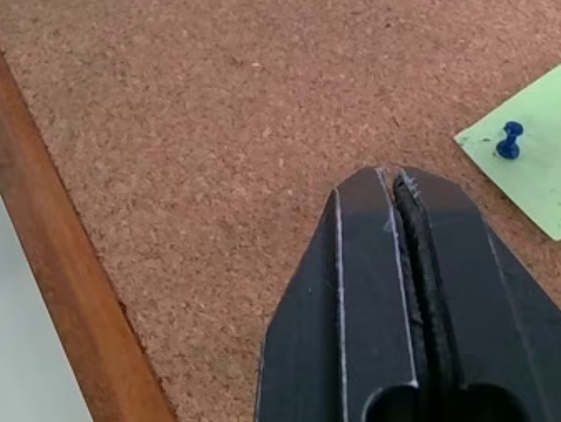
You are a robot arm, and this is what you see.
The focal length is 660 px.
What's the distance from my viewpoint to the spot at pixel (37, 284), in centimetres?
That's 20.2 cm.
Work out how far the spot at pixel (248, 243) is from the camera's viewpoint. Give it in centimetres.
Looks like 20.2 cm.
camera to the spot at pixel (153, 351) distance pls
Give it in centimetres.
Depth: 18.8 cm.
